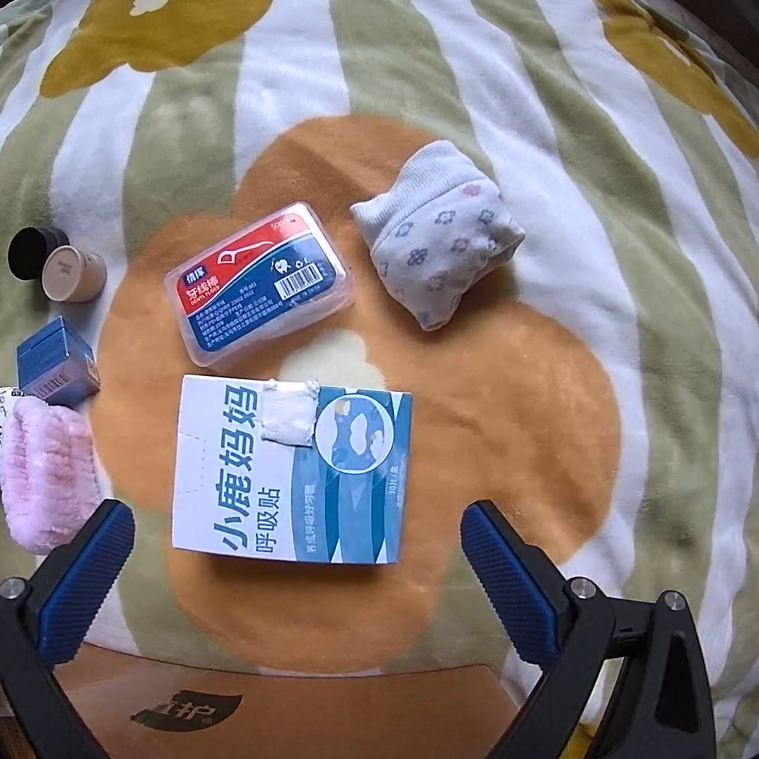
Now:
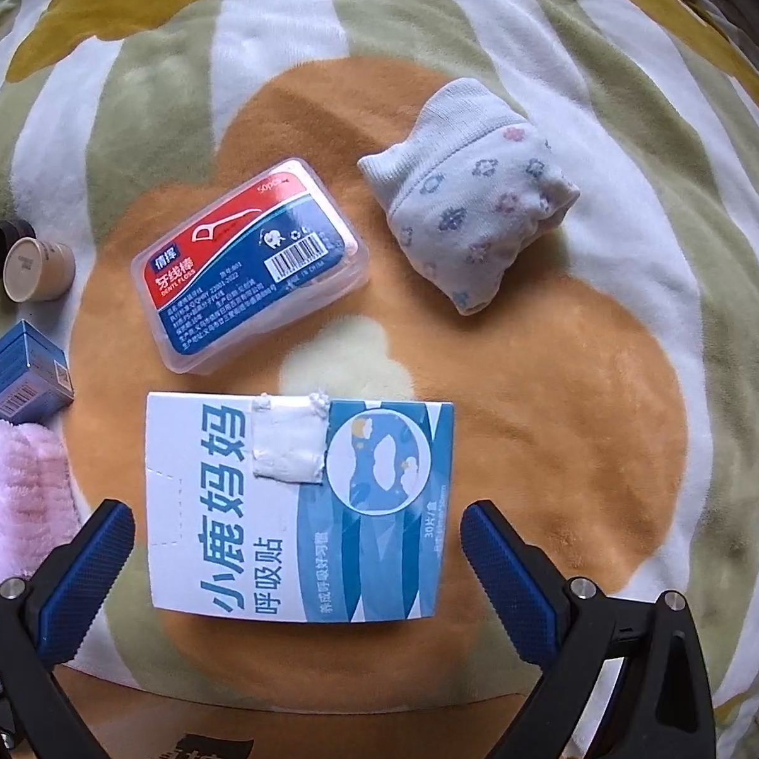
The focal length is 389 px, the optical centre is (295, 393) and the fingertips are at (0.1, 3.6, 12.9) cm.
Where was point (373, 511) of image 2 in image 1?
[349, 470]
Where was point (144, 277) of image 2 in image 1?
[176, 289]
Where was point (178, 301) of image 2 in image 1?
[204, 310]
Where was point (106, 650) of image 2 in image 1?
[112, 612]
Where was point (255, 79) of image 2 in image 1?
[271, 129]
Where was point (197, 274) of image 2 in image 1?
[221, 290]
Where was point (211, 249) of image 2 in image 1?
[233, 271]
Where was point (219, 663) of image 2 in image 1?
[215, 620]
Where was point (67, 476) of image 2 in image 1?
[91, 453]
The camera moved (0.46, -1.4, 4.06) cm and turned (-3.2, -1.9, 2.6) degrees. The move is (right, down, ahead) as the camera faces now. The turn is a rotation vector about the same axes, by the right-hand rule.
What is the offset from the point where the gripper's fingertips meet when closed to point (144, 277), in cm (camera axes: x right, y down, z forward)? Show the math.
Same point in image 1: (176, 289)
Lens distortion: too large to triangulate
Depth by eye ≈ 14.3 cm
Right of the camera ≈ -6.1 cm
Down from the camera ≈ -4.7 cm
From the fingertips = (right, down, depth) - fingertips = (-6.1, -4.7, 14.3) - (0.1, 3.6, 12.9) = (-6.2, -8.3, 1.4) cm
Between the fingers? no
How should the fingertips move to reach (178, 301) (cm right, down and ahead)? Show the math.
Same point in image 1: (204, 310)
Lens distortion: too large to triangulate
Depth by eye ≈ 13.8 cm
Right of the camera ≈ -4.4 cm
Down from the camera ≈ -3.4 cm
From the fingertips = (right, down, depth) - fingertips = (-4.4, -3.4, 13.8) - (0.1, 3.6, 12.9) = (-4.5, -7.0, 0.9) cm
Between the fingers? no
